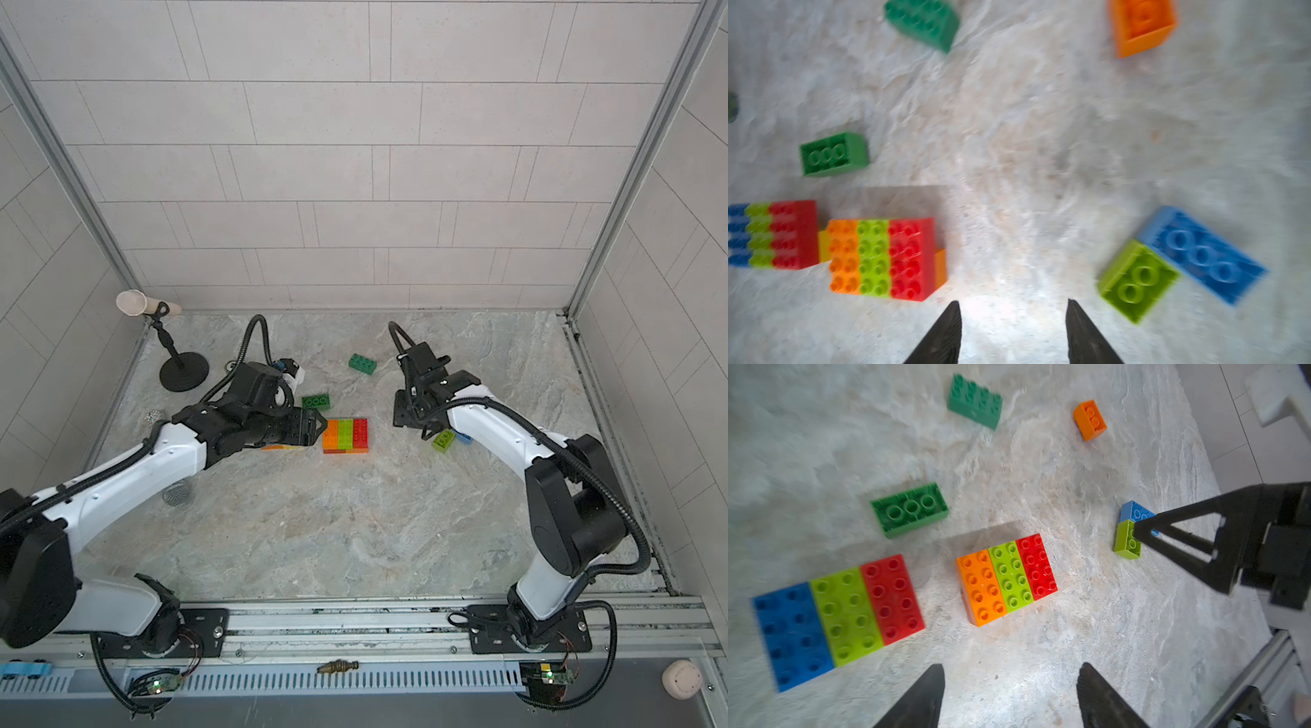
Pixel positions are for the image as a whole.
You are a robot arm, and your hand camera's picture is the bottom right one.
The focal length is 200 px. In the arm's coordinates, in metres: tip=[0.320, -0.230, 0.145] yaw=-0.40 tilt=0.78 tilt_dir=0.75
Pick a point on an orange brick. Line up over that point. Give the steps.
Orange brick: at (1089, 419)
Where the gripper would land: (965, 633)
Error right in the image ≈ 0.173 m
Error up in the image ≈ 0.288 m
Image right, in the arm's axes = (cos(yaw), sin(yaw)) = (cos(-0.40), sin(-0.40)) = (0.921, -0.389)
Image up, in the arm's axes = (-sin(yaw), cos(yaw)) = (0.389, 0.921)
Move = error right · image right + error up · image up = 0.173 · (0.921, -0.389) + 0.288 · (0.389, 0.921) = (0.271, 0.198) m
New position = tip + move = (0.320, -0.230) + (0.271, 0.198) = (0.591, -0.032) m
Length of the move = √(0.271² + 0.198²) = 0.336 m
Lined up to begin with (within 0.02 m)? 0.336 ≥ 0.02, so no
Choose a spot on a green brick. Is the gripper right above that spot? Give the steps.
Green brick: at (909, 509)
Where the gripper would land: (965, 633)
Error right in the image ≈ -0.063 m
Error up in the image ≈ 0.115 m
Image right, in the arm's axes = (cos(yaw), sin(yaw)) = (cos(-0.40), sin(-0.40)) = (0.921, -0.389)
Image up, in the arm's axes = (-sin(yaw), cos(yaw)) = (0.389, 0.921)
Move = error right · image right + error up · image up = -0.063 · (0.921, -0.389) + 0.115 · (0.389, 0.921) = (-0.013, 0.130) m
New position = tip + move = (0.320, -0.230) + (-0.013, 0.130) = (0.307, -0.100) m
Length of the move = √((-0.013)² + 0.130²) = 0.131 m
Lined up (within 0.02 m)? 0.131 ≥ 0.02, so no
